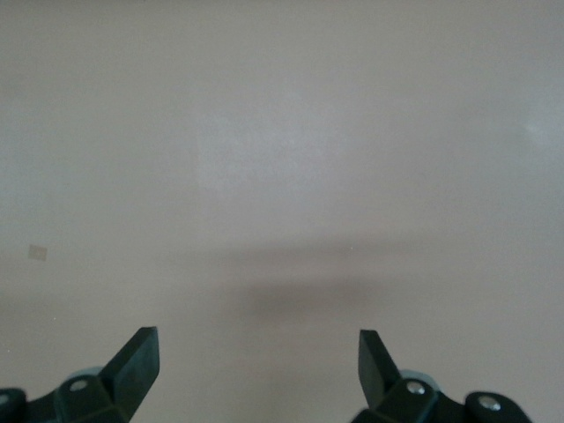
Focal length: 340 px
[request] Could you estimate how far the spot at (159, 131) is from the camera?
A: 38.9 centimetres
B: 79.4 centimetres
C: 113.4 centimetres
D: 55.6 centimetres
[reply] D
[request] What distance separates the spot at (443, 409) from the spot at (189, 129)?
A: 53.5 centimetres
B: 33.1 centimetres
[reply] A
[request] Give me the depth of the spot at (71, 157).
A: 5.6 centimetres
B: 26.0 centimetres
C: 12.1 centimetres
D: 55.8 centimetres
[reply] D
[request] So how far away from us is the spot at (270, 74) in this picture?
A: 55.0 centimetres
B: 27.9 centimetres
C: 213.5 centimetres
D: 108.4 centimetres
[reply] A
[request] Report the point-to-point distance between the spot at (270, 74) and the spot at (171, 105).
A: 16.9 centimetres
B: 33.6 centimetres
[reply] A
